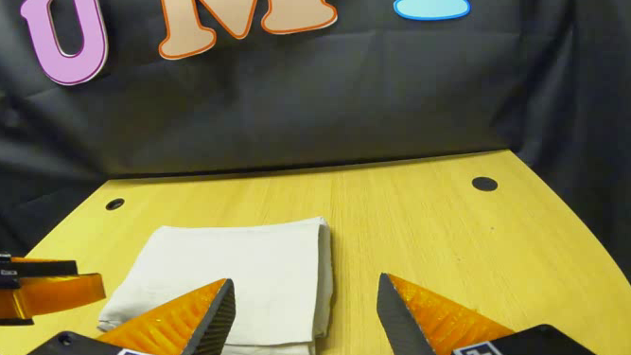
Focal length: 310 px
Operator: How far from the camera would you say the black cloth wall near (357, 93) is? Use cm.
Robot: Its depth is about 63 cm.
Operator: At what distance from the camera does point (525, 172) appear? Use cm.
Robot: Estimated at 63 cm.
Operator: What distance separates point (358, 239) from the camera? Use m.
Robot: Around 0.54 m.
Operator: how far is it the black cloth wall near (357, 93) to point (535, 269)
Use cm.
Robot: approx 53 cm
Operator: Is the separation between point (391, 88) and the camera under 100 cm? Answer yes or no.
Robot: yes
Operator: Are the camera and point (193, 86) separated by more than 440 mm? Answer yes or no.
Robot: yes
